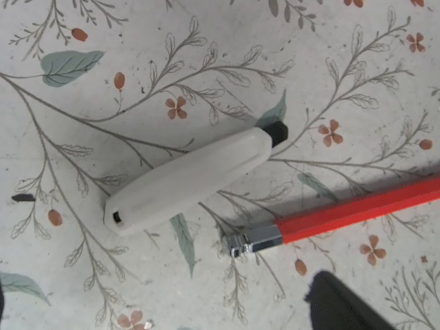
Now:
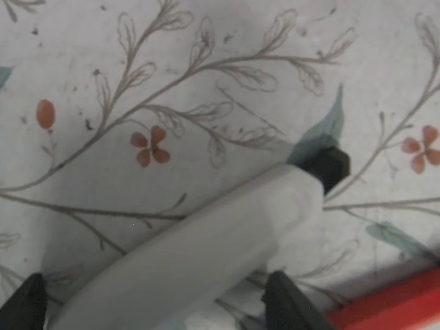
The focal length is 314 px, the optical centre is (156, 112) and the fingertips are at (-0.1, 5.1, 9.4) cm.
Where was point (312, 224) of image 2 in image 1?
[264, 161]
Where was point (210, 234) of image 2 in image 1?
[205, 160]
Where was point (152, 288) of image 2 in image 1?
[173, 182]
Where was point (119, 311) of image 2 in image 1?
[152, 193]
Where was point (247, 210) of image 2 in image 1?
[228, 147]
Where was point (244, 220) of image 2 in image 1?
[226, 154]
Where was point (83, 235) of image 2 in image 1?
[131, 155]
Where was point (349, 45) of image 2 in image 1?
[290, 68]
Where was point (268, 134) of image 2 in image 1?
[243, 111]
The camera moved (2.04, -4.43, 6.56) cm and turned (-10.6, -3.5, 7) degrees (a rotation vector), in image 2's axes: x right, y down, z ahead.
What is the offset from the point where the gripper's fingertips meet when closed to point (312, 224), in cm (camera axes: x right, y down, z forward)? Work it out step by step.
In image 1: (264, 161)
Lens distortion: small
Without the rotation = (264, 161) rotated by (10.6, 3.5, -7) degrees = (287, 88)
Disparity in y = 88 - 224 = -136 px
Pixels from centre = 88 - 112 = -24 px
Depth = (focal length × move down - pixels from centre × move ahead) / disparity = (314 × (-4.43) - (-24) × 6.56) / (-136) = (-1391.02 - (-157.44)) / (-136) = -1233.58 / (-136) = 9.1 cm
Right of the camera ≈ 4.5 cm
Down from the camera ≈ 3.0 cm
From the fingertips = (right, down, depth) - fingertips = (4.5, 3.0, 9.1) - (-0.1, 5.1, 9.4) = (4.6, -2.1, -0.3) cm
Between the fingers? no
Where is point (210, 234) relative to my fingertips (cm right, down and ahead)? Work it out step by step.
In image 1: (205, 160)
Lens distortion: small
Without the rotation = (205, 160) rotated by (10.6, 3.5, -7) degrees = (226, 94)
Disparity in y = 94 - 234 = -140 px
Pixels from centre = 94 - 112 = -18 px
Depth = (focal length × move down - pixels from centre × move ahead) / disparity = (314 × (-4.43) - (-18) × 6.56) / (-140) = (-1391.02 - (-118.08)) / (-140) = -1272.94 / (-140) = 9.1 cm
Right of the camera ≈ 1.6 cm
Down from the camera ≈ 3.3 cm
From the fingertips = (right, down, depth) - fingertips = (1.6, 3.3, 9.1) - (-0.1, 5.1, 9.4) = (1.7, -1.8, -0.3) cm
Between the fingers? maybe
